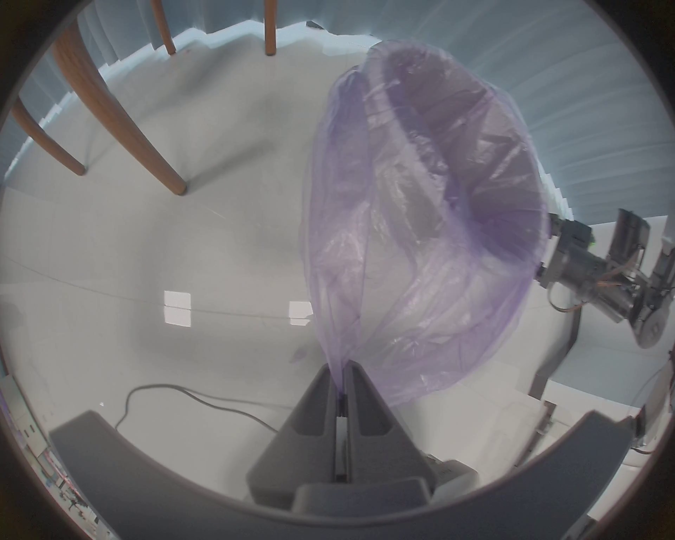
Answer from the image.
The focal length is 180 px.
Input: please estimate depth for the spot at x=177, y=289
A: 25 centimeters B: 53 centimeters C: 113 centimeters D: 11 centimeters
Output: A
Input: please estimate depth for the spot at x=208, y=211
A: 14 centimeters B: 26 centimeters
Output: B
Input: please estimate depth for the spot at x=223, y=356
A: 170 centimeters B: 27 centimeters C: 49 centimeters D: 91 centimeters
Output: B
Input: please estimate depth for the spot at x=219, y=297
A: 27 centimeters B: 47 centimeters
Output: A
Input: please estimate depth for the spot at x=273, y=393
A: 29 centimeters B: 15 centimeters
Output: A
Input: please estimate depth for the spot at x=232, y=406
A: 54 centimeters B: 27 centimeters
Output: B
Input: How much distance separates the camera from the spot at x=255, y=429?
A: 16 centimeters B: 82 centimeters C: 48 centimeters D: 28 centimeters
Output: D
